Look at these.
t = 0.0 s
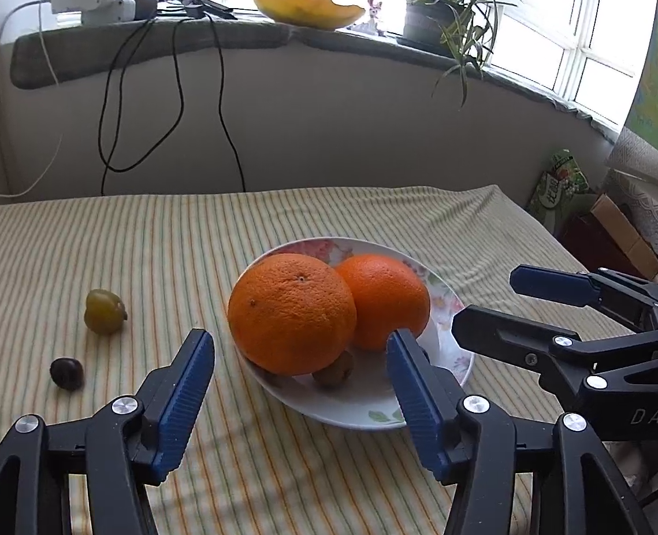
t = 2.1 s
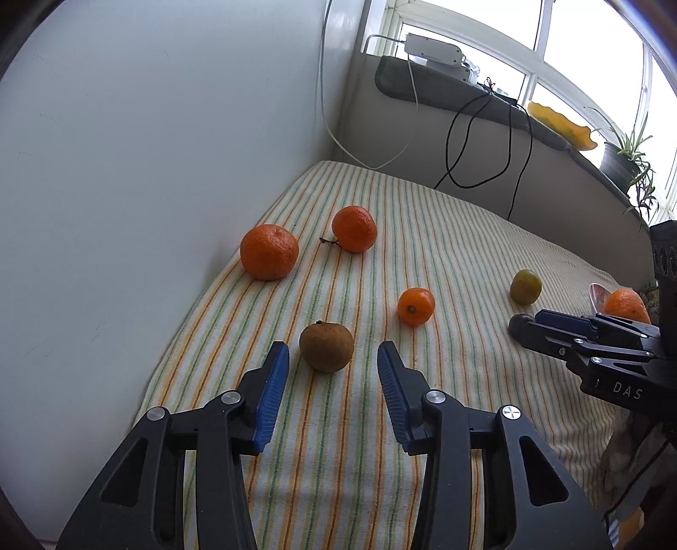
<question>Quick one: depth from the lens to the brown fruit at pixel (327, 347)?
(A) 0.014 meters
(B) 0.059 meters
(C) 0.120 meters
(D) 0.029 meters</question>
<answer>C</answer>
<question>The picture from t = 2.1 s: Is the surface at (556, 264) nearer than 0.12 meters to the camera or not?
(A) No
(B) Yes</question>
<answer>A</answer>
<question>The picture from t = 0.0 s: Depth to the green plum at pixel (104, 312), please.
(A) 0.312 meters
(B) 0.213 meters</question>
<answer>B</answer>
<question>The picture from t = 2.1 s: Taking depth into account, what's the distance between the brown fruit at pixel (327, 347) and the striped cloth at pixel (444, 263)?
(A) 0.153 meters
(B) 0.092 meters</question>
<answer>A</answer>
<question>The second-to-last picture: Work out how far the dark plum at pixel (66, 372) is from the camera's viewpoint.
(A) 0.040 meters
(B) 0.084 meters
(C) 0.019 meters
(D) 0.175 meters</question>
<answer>D</answer>
